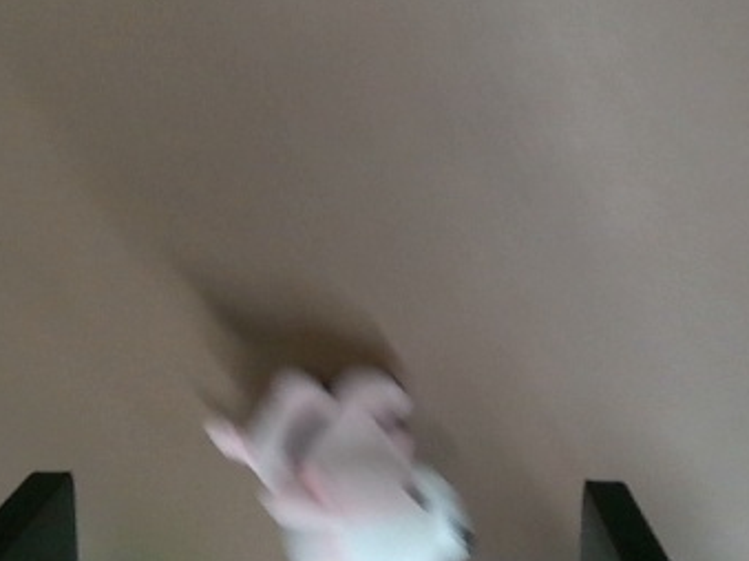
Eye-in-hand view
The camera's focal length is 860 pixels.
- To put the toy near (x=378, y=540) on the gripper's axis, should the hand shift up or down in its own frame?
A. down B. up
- A.
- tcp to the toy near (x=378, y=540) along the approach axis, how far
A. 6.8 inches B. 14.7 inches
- B.
